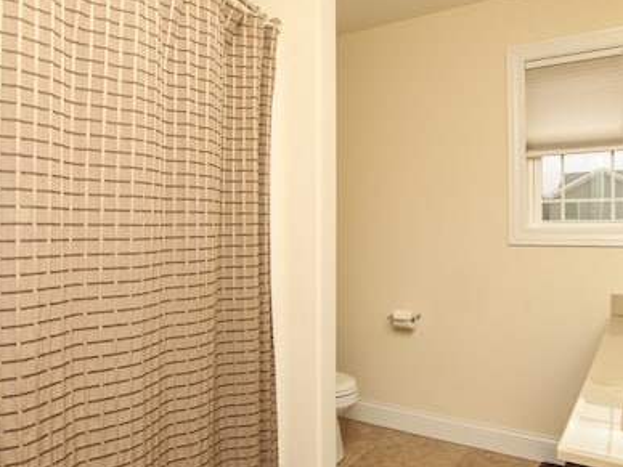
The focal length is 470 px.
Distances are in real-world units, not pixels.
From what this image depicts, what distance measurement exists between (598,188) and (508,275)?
0.61m

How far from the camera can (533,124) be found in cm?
242

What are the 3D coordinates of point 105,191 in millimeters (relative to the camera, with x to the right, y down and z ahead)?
(-511, -104, 1182)

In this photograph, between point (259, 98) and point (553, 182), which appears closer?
point (259, 98)

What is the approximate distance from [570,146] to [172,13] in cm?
197

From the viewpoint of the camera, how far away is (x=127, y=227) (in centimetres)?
123

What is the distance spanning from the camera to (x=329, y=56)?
1.72 metres

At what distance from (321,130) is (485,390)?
1736 millimetres

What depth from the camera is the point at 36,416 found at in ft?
3.29

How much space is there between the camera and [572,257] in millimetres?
2287

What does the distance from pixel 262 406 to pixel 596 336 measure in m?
1.65

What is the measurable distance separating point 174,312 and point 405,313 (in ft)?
5.45

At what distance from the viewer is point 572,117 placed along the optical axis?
7.65ft

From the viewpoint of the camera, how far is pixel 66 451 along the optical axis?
1.08 m

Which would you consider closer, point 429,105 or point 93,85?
point 93,85

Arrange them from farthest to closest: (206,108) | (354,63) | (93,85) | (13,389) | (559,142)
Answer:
(354,63)
(559,142)
(206,108)
(93,85)
(13,389)

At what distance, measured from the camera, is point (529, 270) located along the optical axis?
7.87ft

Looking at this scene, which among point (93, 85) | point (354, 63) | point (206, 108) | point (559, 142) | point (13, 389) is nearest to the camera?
point (13, 389)

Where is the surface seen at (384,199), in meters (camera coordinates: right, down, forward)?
(0.45, -0.21, 2.85)

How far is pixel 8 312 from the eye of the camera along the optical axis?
97 centimetres

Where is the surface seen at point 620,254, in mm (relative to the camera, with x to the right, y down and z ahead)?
(1453, 98, 2172)

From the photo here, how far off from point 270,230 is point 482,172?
1.36 metres

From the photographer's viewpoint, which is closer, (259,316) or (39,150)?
(39,150)
